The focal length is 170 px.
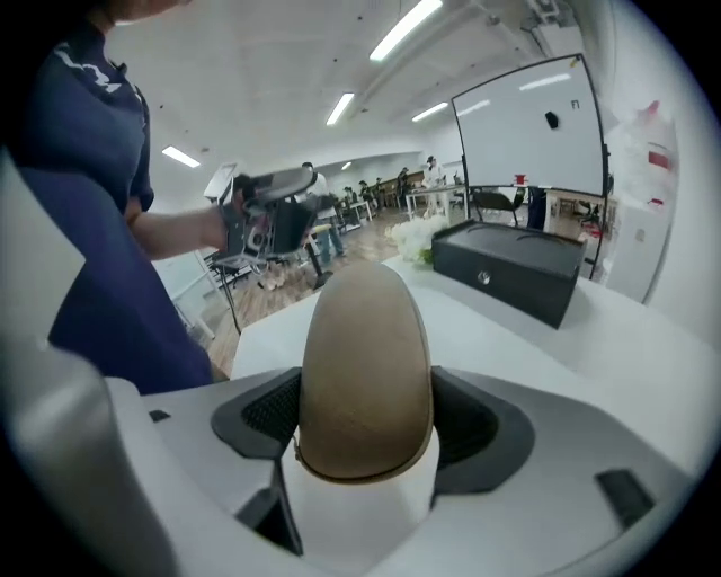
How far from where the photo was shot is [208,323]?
7.666 ft

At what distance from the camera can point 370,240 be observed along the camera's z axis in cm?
393.7

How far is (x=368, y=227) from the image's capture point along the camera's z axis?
17.239 feet

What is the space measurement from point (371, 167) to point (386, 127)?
1469mm

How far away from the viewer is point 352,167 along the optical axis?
505.6 cm

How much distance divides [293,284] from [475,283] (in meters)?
2.947

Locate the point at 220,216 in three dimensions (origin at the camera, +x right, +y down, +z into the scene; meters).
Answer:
(-0.203, -0.096, 0.189)

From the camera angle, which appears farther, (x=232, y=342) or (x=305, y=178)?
(x=232, y=342)

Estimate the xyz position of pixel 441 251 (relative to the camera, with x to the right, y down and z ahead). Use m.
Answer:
(0.143, -0.061, 0.299)

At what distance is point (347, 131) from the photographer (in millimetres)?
4183

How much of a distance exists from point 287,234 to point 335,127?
5.999 meters

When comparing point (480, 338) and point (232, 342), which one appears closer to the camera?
point (480, 338)

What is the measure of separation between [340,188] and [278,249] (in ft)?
19.971

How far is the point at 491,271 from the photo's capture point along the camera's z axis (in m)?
0.213

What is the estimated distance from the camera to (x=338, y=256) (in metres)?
3.463

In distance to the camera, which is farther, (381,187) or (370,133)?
(381,187)

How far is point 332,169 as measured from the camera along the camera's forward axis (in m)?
4.910
